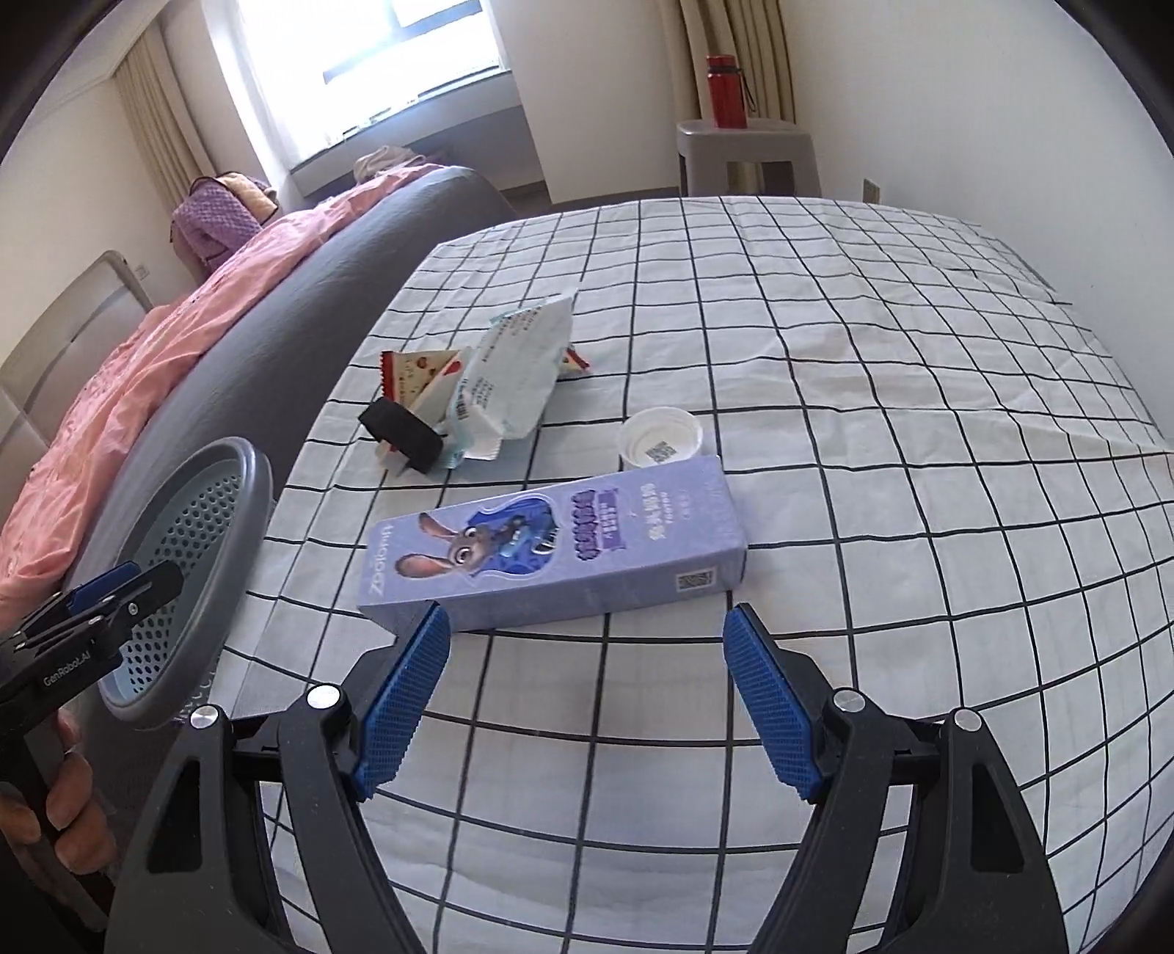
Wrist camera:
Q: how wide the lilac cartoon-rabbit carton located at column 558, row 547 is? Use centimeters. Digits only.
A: 5.1
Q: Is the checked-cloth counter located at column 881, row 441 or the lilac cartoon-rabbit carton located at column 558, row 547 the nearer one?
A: lilac cartoon-rabbit carton
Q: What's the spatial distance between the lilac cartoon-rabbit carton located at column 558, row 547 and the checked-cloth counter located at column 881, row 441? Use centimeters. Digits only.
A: 16.4
